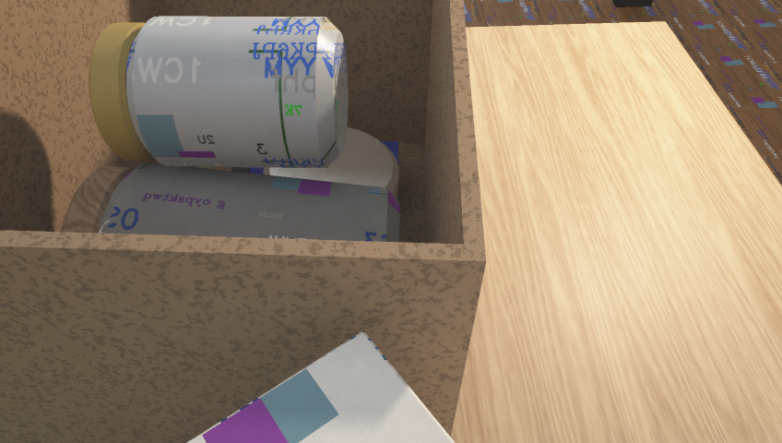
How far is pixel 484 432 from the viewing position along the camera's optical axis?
339mm

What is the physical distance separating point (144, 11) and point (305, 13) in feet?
0.350

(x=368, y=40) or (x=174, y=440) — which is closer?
(x=174, y=440)

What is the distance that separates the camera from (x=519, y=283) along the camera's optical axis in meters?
0.409

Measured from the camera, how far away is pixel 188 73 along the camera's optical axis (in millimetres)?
225

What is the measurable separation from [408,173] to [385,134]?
1.68 inches

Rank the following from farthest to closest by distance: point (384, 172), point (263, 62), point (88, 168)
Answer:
point (384, 172) > point (88, 168) > point (263, 62)

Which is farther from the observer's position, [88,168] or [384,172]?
[384,172]

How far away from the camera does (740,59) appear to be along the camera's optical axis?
2.128 m

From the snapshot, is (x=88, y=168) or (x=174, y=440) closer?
(x=174, y=440)

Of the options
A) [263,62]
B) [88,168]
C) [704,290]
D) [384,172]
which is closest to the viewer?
[263,62]

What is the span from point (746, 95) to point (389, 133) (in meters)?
1.951

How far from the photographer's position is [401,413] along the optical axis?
134 mm

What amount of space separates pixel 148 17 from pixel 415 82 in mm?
195

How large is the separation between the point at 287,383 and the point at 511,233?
0.323 meters

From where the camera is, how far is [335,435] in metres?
0.131

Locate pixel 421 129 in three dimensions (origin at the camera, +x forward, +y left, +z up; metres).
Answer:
(0.491, -0.026, 0.077)

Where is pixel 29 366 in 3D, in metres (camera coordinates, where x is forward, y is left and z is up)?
(0.197, 0.122, -0.049)

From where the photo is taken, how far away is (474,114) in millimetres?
533

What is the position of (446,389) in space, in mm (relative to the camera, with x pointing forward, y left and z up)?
(197, -19, -57)

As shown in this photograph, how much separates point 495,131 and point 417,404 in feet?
1.347

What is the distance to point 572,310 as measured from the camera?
1.293ft

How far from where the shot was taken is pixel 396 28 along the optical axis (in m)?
0.421
